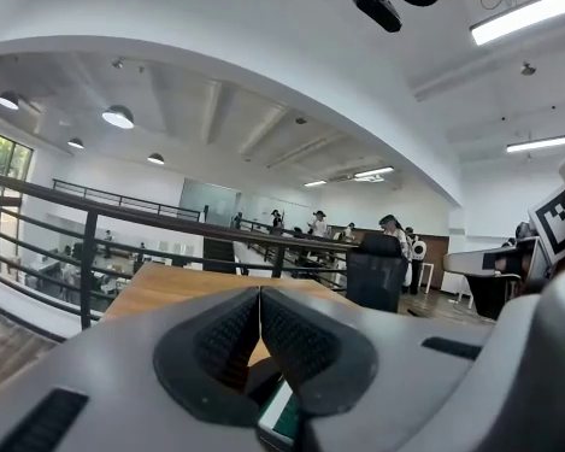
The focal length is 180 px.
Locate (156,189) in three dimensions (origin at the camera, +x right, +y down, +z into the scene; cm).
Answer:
(-408.5, -109.3, 497.8)

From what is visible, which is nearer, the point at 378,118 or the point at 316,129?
the point at 378,118

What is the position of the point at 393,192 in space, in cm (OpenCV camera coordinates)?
(334.9, -93.0, 507.2)

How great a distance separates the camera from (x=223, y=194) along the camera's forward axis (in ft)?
19.497

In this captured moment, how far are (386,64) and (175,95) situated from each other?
431.6cm

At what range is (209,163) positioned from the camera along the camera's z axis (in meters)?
5.385

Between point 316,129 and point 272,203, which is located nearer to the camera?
point 316,129

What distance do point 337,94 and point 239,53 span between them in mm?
963

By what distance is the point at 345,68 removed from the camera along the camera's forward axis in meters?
1.491

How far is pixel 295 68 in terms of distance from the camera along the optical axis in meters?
1.203

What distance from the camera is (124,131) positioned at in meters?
4.028

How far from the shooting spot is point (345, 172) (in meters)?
5.551

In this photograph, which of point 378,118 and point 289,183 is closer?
point 378,118

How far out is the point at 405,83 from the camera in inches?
82.07

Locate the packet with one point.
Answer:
[281,418]

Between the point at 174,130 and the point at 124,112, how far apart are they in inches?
126.05

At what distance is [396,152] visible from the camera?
6.290 feet

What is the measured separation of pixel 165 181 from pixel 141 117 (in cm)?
218.3
